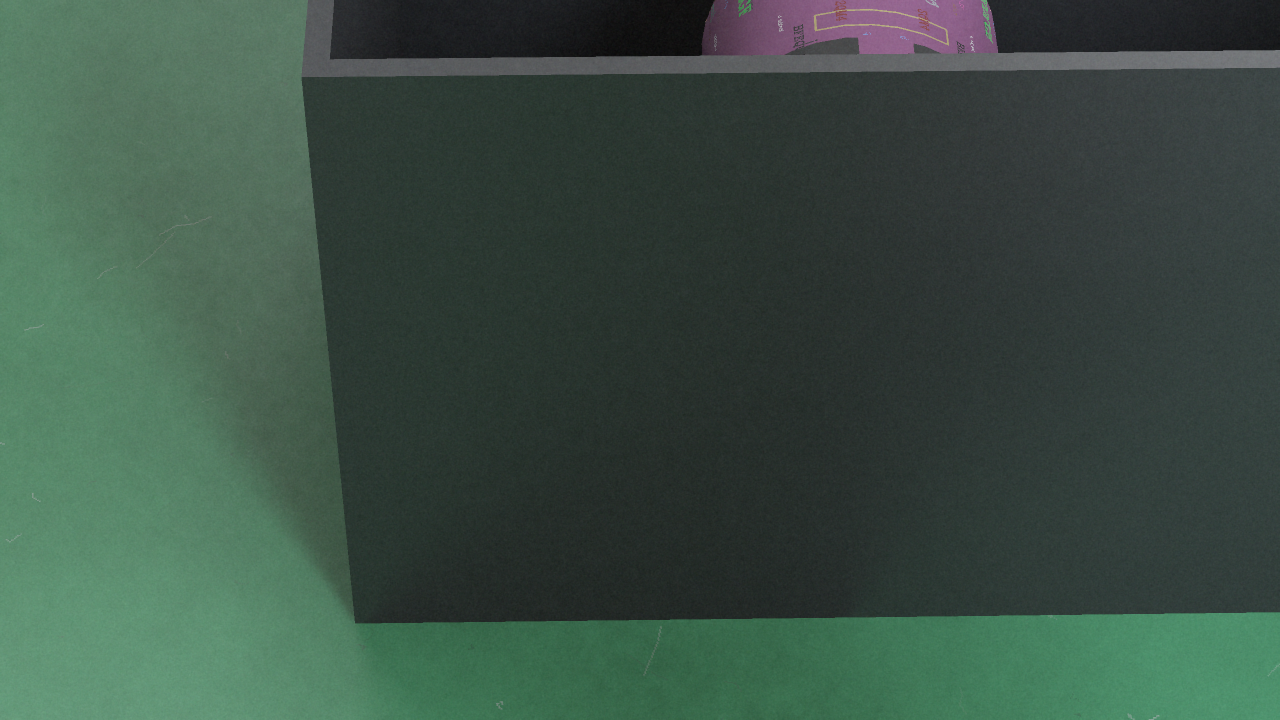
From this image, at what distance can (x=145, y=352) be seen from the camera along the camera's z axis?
80.7 centimetres

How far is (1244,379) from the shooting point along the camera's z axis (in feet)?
2.265

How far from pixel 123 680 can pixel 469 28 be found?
22.5 centimetres

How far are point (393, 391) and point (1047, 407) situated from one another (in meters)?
0.144

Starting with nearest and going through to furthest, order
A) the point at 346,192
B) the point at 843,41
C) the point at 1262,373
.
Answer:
the point at 346,192 → the point at 1262,373 → the point at 843,41

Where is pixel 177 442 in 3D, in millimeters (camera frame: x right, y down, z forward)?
(-115, 21, 785)

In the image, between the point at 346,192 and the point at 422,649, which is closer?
the point at 346,192

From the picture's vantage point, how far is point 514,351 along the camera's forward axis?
0.680 metres

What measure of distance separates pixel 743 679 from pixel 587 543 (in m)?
0.049

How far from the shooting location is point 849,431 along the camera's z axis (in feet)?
2.297

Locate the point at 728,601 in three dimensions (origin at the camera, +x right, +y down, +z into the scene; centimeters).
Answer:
(2.1, 5.7, 74.2)

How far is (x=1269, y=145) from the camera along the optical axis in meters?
0.641

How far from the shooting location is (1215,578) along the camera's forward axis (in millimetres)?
739

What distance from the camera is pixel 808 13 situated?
750 millimetres

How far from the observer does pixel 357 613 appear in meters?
0.743

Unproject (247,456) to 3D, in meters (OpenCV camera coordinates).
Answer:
(-0.097, 0.024, 0.782)

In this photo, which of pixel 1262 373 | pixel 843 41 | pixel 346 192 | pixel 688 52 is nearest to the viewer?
pixel 346 192

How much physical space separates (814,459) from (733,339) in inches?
1.70

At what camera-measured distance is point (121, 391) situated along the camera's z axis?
0.797m

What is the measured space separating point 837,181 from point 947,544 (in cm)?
11.8

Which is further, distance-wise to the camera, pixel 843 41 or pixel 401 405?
pixel 843 41

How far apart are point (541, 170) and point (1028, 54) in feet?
0.331
